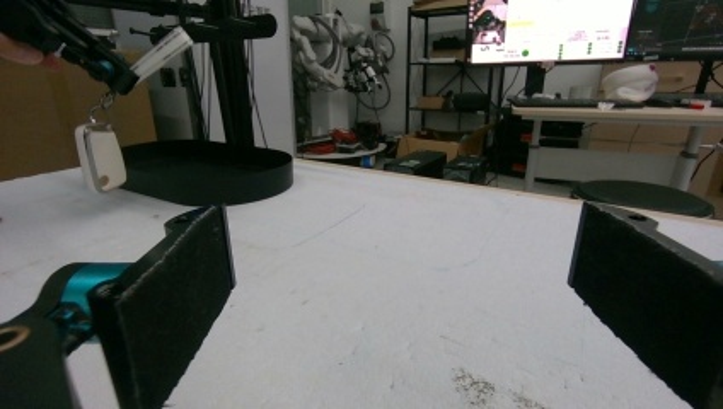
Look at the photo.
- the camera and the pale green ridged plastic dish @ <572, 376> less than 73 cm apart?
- I don't see the pale green ridged plastic dish anywhere in the frame.
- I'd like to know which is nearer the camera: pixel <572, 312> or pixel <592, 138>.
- The closer one is pixel <572, 312>.
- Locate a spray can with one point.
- The camera can't see the spray can from here.
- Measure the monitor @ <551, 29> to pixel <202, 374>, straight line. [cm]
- 176.2 cm
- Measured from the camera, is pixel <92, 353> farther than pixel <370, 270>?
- No.
